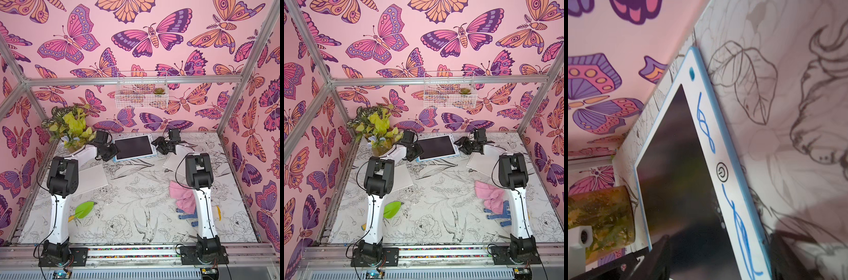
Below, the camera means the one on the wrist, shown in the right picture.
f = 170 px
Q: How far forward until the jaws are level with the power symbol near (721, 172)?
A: 1.6 in
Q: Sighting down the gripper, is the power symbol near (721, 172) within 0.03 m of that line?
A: Yes
